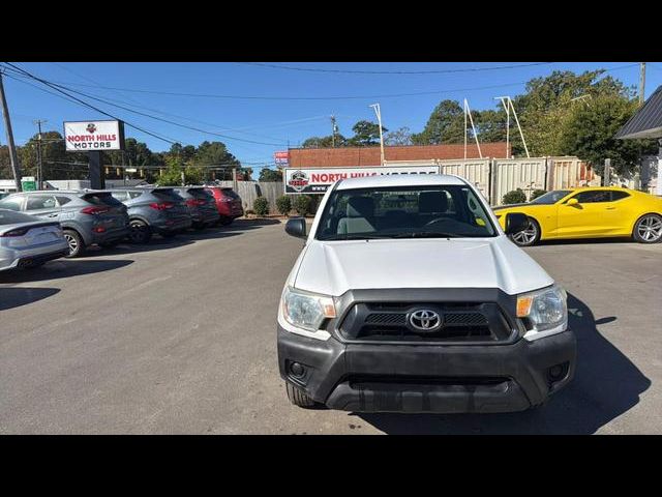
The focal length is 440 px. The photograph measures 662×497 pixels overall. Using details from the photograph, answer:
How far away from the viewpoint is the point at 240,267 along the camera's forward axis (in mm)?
9070

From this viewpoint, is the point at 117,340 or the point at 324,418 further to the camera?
the point at 117,340

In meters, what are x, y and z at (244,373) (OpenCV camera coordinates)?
(-0.77, 1.12, 3.95)

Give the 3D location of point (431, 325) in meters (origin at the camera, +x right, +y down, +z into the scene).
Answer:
(0.57, 0.44, 2.50)

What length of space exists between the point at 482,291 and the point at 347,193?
2195 mm

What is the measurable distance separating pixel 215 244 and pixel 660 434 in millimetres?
11514

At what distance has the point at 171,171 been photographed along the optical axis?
141 feet

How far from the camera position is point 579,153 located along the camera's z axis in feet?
65.0

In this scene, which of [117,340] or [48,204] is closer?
[117,340]

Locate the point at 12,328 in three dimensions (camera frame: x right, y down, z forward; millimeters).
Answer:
(-3953, 996, 5484)

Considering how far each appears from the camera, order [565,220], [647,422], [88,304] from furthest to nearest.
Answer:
[565,220], [88,304], [647,422]

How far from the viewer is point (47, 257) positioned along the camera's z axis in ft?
27.7

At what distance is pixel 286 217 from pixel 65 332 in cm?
1790

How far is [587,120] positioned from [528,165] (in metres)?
3.19

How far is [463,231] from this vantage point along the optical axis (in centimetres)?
381

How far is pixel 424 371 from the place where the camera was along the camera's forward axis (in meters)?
2.43

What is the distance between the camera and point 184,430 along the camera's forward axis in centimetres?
303

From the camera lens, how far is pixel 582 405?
3230mm

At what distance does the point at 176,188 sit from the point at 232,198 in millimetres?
3796

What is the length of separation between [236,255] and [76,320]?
5.18m

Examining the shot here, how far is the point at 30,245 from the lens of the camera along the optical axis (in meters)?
8.11

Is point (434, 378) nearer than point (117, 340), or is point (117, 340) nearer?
point (434, 378)

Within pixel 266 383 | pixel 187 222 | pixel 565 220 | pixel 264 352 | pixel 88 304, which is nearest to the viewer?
pixel 266 383
